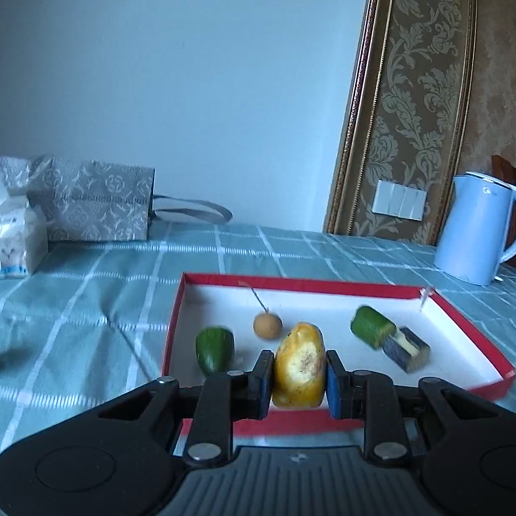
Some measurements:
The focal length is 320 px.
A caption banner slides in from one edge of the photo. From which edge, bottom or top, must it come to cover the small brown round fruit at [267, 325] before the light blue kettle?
bottom
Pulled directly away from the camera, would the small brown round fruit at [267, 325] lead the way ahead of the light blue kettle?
no
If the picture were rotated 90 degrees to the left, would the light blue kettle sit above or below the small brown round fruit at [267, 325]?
above
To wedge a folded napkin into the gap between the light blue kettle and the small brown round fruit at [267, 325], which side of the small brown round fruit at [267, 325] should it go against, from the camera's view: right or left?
right
